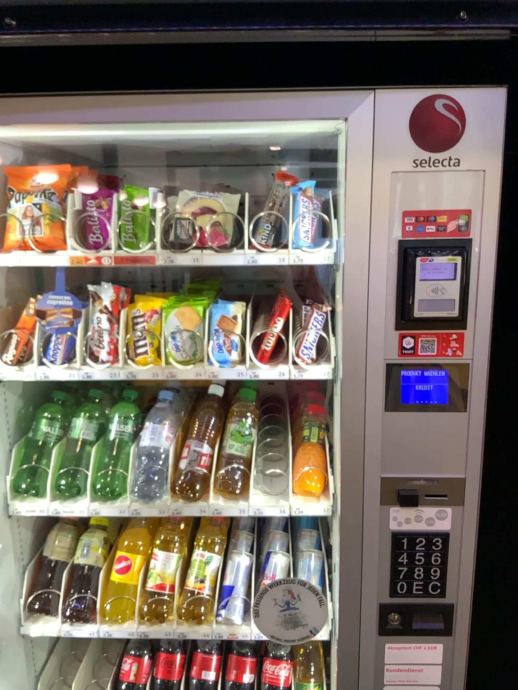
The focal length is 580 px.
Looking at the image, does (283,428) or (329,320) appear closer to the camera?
(329,320)

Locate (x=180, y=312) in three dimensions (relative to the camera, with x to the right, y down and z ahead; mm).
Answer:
(-144, -46, 1086)

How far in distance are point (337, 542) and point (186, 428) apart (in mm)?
419

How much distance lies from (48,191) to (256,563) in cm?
89

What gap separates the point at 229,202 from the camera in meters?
1.06

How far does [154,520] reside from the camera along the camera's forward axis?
1242 millimetres

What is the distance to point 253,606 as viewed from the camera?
40.2 inches

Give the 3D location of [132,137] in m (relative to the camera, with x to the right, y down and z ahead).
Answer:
(-0.22, -0.35, 1.03)

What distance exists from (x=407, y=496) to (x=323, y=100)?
0.61 metres

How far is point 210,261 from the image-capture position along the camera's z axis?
1.03 meters

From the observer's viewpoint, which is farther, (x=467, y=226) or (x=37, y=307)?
(x=37, y=307)

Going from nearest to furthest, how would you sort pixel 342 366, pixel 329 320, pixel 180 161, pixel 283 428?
pixel 342 366 → pixel 329 320 → pixel 283 428 → pixel 180 161

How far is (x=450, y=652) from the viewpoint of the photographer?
0.97 metres

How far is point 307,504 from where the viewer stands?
1120 mm

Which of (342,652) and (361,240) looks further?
(342,652)

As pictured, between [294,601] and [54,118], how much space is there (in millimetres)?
860

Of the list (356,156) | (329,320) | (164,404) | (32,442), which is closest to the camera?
(356,156)

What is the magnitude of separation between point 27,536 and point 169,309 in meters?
0.60

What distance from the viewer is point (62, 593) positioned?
49.2 inches

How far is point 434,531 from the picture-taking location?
3.07ft

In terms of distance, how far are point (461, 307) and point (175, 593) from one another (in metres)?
0.86

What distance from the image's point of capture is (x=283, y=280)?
4.11ft

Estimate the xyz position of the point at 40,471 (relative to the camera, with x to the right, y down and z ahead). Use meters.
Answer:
(-0.43, 0.26, 1.14)
